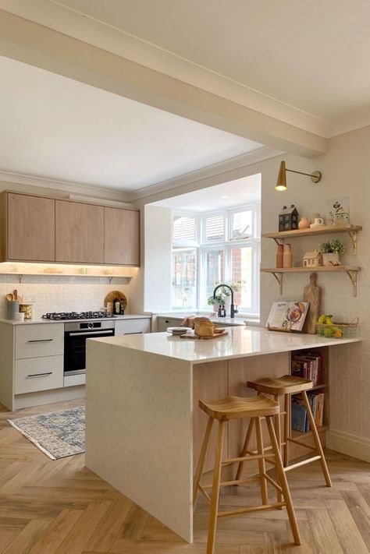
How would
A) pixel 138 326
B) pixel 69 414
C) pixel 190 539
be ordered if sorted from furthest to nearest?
pixel 138 326
pixel 69 414
pixel 190 539

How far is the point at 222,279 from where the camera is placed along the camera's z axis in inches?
231

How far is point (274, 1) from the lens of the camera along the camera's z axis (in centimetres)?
200

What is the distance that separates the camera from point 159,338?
296cm

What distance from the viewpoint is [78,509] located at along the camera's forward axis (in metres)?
2.44

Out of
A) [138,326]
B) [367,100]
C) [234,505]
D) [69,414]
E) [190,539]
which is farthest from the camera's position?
[138,326]

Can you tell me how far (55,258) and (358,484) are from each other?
376 cm

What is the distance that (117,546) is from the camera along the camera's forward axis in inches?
82.7

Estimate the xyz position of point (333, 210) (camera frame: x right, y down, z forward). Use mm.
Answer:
(1172, -523, 3396)

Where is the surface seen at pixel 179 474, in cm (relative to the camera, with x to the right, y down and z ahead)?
(-3, 100, 218)

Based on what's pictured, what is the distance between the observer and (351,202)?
10.8ft

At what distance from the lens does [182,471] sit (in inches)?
85.1

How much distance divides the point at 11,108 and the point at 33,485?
8.66 feet

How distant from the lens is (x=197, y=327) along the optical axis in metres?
3.02

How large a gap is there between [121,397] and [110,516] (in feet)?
2.09

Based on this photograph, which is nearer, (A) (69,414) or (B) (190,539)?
(B) (190,539)

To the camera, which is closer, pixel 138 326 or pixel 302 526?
pixel 302 526

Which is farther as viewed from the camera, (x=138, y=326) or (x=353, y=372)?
(x=138, y=326)

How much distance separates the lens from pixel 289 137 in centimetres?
319

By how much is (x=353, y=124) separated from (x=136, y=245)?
3.23 meters

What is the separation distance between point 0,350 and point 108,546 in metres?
3.09

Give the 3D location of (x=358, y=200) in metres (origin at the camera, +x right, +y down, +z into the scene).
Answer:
(1.31, -0.58, 3.24)

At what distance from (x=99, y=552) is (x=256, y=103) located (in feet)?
9.20
